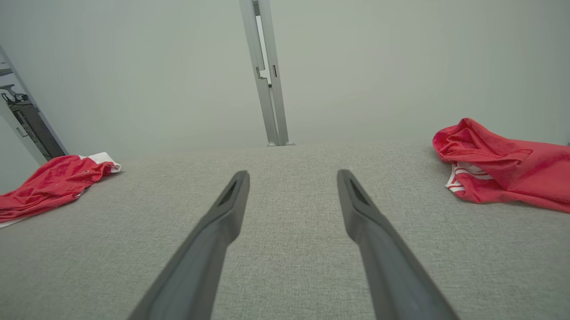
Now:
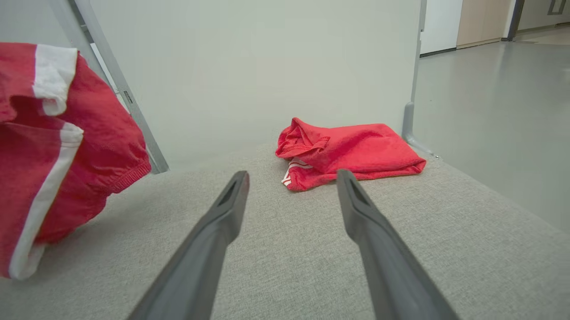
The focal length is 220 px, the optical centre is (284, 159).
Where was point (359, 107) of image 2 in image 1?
[514, 119]
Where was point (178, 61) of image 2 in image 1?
[325, 42]
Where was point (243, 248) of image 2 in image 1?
[413, 243]
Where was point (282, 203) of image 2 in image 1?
[452, 210]
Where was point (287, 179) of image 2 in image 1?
[455, 185]
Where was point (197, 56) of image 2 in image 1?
[345, 38]
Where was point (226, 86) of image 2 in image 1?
[365, 72]
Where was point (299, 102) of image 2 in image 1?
[439, 100]
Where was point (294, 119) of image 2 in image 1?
[464, 119]
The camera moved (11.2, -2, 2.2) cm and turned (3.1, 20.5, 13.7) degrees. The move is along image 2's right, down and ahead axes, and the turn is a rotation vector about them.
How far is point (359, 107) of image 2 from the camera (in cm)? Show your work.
Match in image 1: (514, 119)
Lens distortion: too large to triangulate
Depth by eye ≈ 83.6 cm
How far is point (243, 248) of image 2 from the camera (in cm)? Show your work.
Match in image 1: (413, 243)
Lens distortion: small
With the camera's turn undone = (413, 243) rotated by (-3.1, -20.5, -13.7) degrees = (339, 224)
Parallax in x = 339 − 243 = 96 px
Pixels from centre = 339 − 284 = 55 px
Depth = (focal length × move right − pixels from centre × move ahead) ÷ parallax = (220 × 11.2 − 55 × 2.2) ÷ 96 = (2464 − 121) ÷ 96 = 2343 ÷ 96 = 24.4 cm
